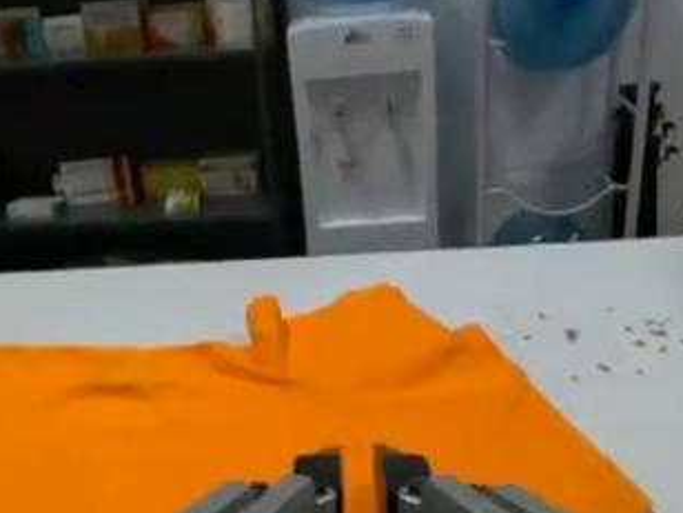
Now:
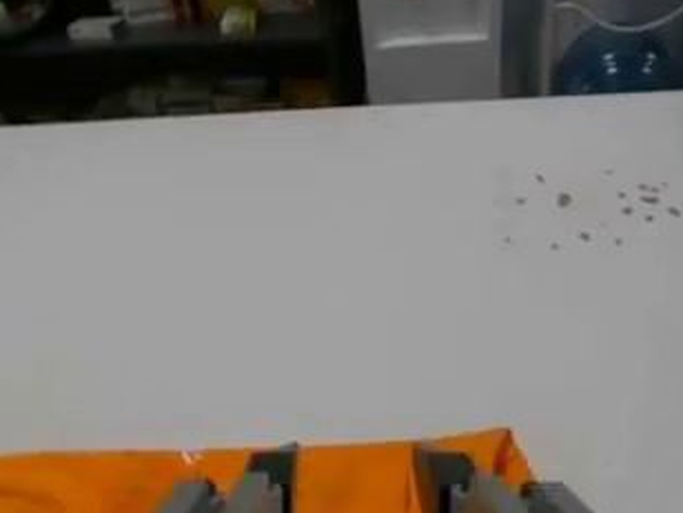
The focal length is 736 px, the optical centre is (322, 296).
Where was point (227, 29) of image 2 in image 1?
[170, 209]
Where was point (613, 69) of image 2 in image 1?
hidden
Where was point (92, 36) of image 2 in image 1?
[31, 214]
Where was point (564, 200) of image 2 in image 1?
[572, 335]
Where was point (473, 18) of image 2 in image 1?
[411, 202]
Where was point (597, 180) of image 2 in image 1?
[601, 317]
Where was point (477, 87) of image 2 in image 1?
hidden
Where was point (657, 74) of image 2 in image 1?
hidden
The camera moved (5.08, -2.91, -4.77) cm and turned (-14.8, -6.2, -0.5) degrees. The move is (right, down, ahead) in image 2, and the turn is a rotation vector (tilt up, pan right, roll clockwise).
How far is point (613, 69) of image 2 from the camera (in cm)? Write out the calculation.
Match in image 1: hidden, so can't triangulate
Estimated depth ≈ 158.6 cm
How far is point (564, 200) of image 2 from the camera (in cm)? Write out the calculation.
Match in image 1: (572, 335)
Lens distortion: small
Corrected for the turn = (572, 335) rotated by (14.8, 6.2, 0.5) degrees = (672, 143)
Disparity in x = 672 - 564 = 108 px
Pixels from centre = 672 - 322 = 350 px
Depth = (focal length * move right - pixels from centre * move ahead) / disparity = (736 * 5.08 - 350 * (-4.77)) / 108 = (3738.88 - (-1669.5)) / 108 = 5408.38 / 108 = 50.1 cm
